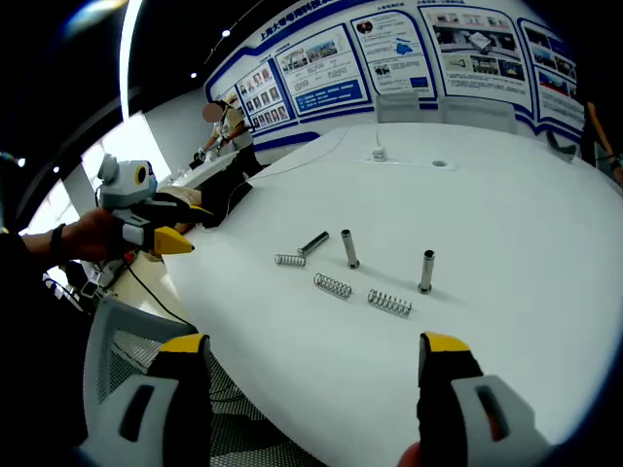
**Question:** Which is further into the scene, the spot at pixel (169,173) or the spot at pixel (426,121)? Format: JSON
**Answer:** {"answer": "spot at pixel (169,173)"}

**Question:** How far is the spot at pixel (252,398) from where the picture was taken? In centimeters, please. Format: JSON
**Answer:** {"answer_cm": 17}

**Question:** Looking at this photo, would you say the spot at pixel (299,90) is nearer to the camera than the spot at pixel (337,353)? Format: JSON
**Answer:** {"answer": false}

**Question:** Work out how far the spot at pixel (274,210) is from the camera's viewpoint. In centimeters, please. Format: JSON
**Answer:** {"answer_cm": 49}

**Question:** How far apart, point to point, are the spot at pixel (337,353) and the spot at pixel (299,90)? In centimeters, please. Format: JSON
**Answer:** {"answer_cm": 300}

